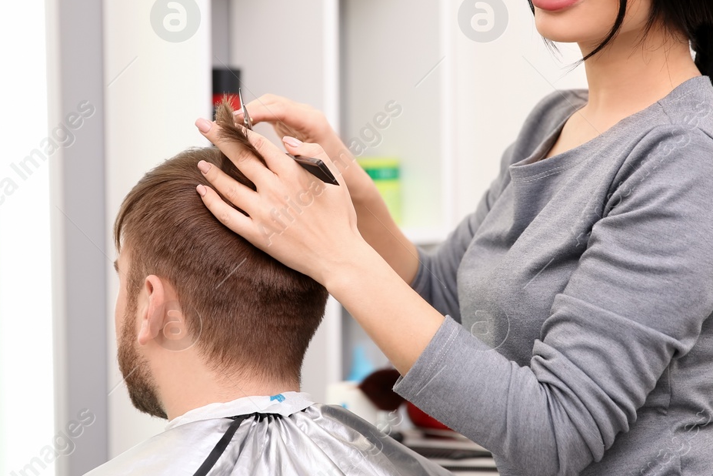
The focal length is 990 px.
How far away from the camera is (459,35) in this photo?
90.4 inches

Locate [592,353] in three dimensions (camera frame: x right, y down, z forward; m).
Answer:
(0.24, 0.12, 1.02)

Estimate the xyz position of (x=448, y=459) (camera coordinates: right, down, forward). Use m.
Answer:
(0.16, 0.37, 1.72)

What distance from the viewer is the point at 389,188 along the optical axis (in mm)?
2295

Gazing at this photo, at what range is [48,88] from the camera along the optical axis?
187cm

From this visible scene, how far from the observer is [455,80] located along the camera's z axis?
91.9 inches

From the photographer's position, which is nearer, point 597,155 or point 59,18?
point 597,155

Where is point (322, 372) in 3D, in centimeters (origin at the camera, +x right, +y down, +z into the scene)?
(-7, 28, 213)

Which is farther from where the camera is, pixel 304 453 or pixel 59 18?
pixel 59 18

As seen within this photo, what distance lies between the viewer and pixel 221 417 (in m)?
1.23

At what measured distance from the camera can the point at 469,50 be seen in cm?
231

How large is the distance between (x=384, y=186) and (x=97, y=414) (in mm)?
805

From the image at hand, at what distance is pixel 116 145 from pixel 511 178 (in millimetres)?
1008

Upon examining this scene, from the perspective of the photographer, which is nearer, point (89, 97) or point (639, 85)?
point (639, 85)

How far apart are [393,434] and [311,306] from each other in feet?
1.96

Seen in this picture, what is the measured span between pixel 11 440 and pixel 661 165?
1.36 m

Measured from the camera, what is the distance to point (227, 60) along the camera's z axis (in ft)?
7.41

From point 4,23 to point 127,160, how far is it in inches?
14.9

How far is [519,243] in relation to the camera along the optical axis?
121cm

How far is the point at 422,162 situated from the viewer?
2313mm

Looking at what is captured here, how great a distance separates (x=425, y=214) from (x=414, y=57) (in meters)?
0.37

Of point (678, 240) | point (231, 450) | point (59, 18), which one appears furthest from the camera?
point (59, 18)

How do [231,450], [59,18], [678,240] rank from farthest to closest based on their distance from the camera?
[59,18], [231,450], [678,240]
